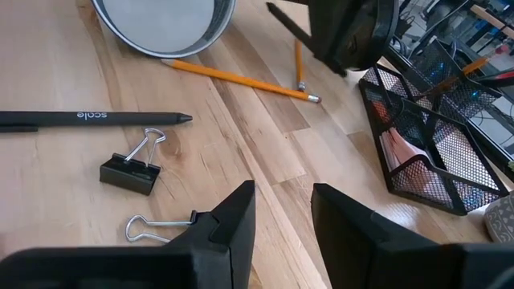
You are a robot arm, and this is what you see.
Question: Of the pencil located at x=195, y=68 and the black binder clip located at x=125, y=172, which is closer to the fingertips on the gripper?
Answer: black binder clip

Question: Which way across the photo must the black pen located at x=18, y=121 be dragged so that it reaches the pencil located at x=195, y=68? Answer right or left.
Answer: right

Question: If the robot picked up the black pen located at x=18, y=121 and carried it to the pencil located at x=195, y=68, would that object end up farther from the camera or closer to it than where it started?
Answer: farther

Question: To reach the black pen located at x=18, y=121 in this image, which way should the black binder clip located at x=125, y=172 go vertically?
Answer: up

